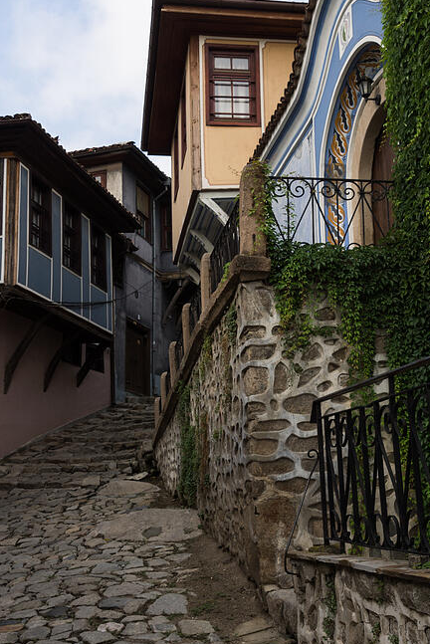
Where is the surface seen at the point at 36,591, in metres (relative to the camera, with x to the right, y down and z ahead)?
(-1.56, 2.35, 6.36)

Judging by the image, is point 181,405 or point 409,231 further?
point 181,405

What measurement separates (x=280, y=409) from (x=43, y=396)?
10.5 m

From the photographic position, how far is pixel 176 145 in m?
14.4

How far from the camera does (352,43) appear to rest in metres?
7.74

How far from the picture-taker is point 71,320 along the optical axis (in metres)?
14.5

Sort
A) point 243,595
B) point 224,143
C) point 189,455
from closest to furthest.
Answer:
point 243,595
point 189,455
point 224,143

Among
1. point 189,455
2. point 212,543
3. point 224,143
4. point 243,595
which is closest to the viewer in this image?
point 243,595

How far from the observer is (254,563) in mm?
5500

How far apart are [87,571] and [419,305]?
12.6ft

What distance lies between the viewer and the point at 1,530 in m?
9.13

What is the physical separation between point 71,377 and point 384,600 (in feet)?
45.8

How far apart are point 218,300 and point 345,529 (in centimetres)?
306

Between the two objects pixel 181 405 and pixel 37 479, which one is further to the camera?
pixel 37 479

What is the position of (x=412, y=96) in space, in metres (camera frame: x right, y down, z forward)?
(1.59, -1.82, 6.02)

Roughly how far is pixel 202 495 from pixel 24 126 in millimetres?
8085

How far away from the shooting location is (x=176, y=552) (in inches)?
283

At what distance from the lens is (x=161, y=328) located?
859 inches

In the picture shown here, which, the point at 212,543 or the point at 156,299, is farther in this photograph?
the point at 156,299

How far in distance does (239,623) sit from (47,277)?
10.1 meters

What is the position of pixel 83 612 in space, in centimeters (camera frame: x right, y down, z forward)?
(-102, 225, 566)

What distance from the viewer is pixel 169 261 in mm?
22382

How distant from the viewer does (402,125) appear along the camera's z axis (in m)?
6.17
